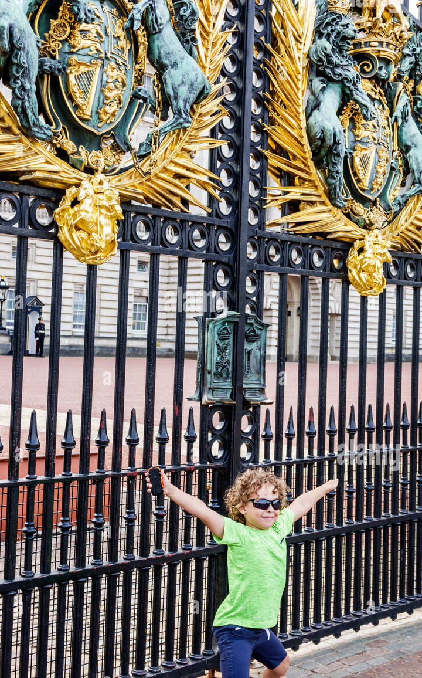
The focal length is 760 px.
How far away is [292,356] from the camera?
30.4m

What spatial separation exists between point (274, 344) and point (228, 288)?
23.2 m

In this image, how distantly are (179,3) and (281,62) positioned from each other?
35.2 inches

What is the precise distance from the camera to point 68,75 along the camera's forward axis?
3534mm

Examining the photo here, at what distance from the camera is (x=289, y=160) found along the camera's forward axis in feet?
15.5

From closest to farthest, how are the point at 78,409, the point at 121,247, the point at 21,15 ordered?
the point at 21,15
the point at 121,247
the point at 78,409

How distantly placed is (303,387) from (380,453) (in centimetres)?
107

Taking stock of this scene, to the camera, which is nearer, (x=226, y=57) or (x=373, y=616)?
(x=226, y=57)

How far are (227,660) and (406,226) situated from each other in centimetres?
355

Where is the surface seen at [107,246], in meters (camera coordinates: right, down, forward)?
(-0.50, -0.45, 3.68)

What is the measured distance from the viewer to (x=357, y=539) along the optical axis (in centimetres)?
530

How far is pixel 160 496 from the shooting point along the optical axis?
396cm

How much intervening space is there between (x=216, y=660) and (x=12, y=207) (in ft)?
8.95

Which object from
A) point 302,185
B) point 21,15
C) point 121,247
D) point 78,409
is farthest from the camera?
point 78,409

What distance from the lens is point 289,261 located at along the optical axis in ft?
16.0

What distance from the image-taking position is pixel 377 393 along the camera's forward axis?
17.9 feet

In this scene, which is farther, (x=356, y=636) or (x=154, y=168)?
(x=356, y=636)

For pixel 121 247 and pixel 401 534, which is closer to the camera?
pixel 121 247

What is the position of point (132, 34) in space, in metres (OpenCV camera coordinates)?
(-0.39, -1.52, 3.78)

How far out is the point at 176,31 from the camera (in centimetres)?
400

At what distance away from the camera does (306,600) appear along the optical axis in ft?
16.1

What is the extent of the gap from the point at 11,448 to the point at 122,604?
3.59 feet

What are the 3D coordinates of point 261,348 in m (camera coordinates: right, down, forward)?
(0.30, 0.05, 4.54)
